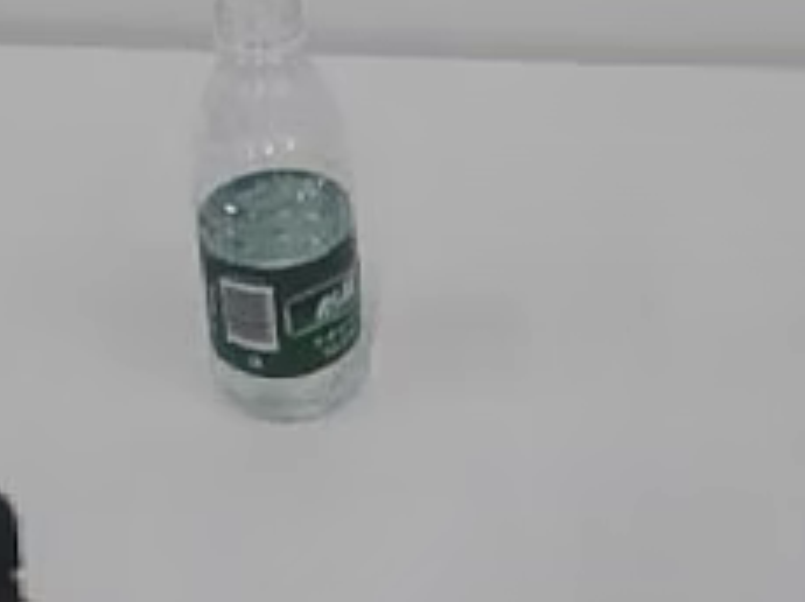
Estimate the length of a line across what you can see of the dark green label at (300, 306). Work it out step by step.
Actual size ≈ 5.6 cm
Edge pixels: (209, 311), (360, 304)
Apparent size = √((360 - 209)² + (311 - 304)²) = 151 px
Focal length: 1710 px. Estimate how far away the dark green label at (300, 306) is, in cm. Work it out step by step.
Distance from the camera = focal length · actual size / apparent size = 1710 · 5.6 / 151 = 63.4 cm
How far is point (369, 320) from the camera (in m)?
0.706
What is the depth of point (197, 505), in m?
0.618
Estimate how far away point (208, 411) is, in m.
0.660
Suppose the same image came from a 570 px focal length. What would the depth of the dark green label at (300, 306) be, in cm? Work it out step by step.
Distance from the camera = focal length · actual size / apparent size = 570 · 5.6 / 151 = 21.1 cm
